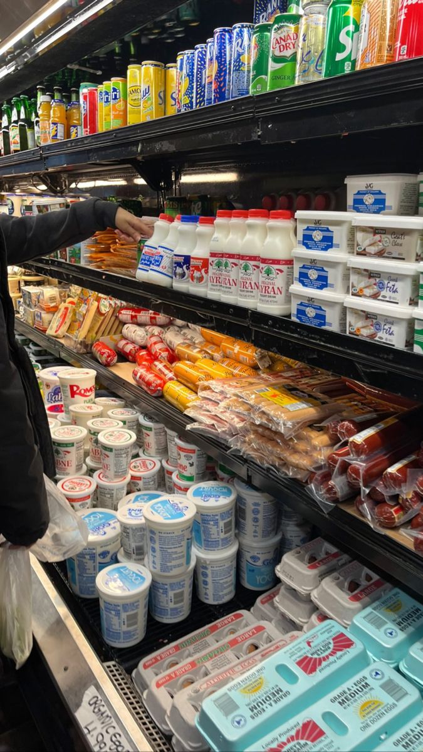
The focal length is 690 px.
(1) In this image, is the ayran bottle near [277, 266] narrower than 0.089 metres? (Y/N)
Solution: Y.
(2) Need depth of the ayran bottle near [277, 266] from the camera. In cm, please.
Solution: 116.1 centimetres.
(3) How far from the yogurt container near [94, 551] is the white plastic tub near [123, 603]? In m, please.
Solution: 0.154 metres.
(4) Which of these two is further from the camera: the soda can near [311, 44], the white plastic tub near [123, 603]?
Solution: The white plastic tub.
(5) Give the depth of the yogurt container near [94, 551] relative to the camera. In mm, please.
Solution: 1318 millimetres.
